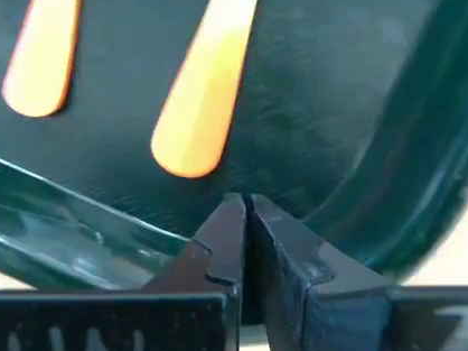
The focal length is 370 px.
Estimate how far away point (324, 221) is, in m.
0.120
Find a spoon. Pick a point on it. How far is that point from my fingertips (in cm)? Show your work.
Where the fingertips would meet: pixel (255, 215), depth ≈ 10.9 cm
Spoon: pixel (36, 80), depth ≈ 12.2 cm
Forward = object depth - fingertip depth = 12.2 - 10.9 = 1.3 cm
Right of the fingertips ≈ -7.2 cm
Down from the fingertips ≈ -4.3 cm
Total distance = sqrt(forward^2 + right^2 + down^2) = sqrt(1.3^2 + (-7.2)^2 + (-4.3)^2) = 8.5 cm
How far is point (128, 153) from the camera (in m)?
0.124
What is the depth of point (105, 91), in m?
0.124
